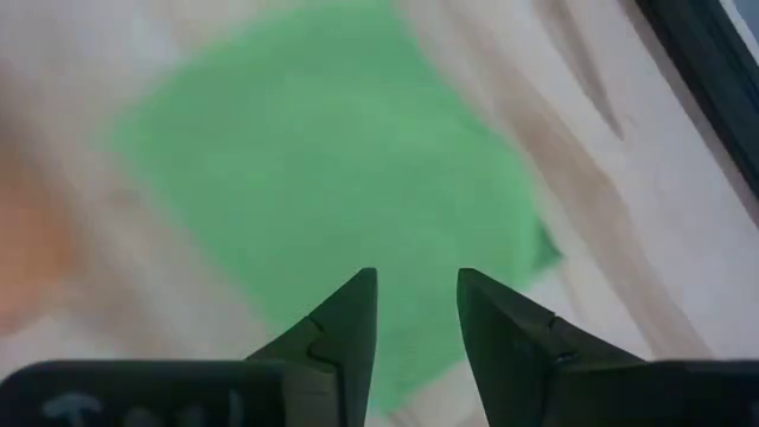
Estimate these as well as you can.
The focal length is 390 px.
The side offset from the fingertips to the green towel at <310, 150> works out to 5.1 cm left.
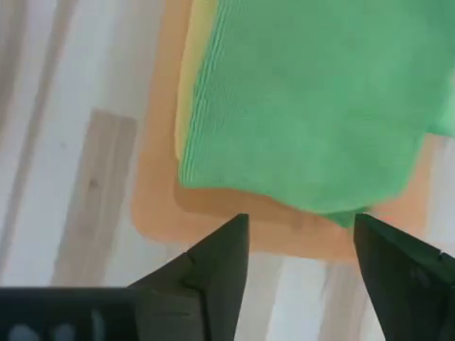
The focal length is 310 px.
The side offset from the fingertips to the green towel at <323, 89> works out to 2.0 cm right.
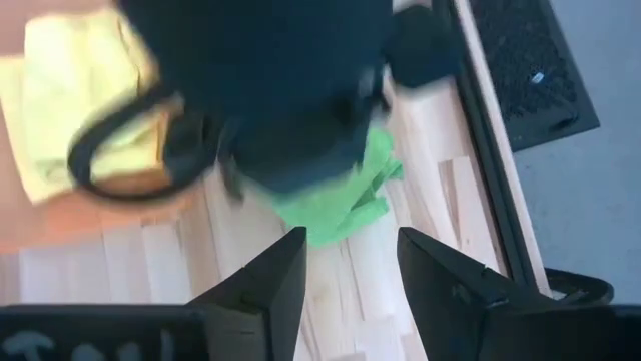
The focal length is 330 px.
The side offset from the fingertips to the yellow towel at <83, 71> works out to 26.9 cm left.
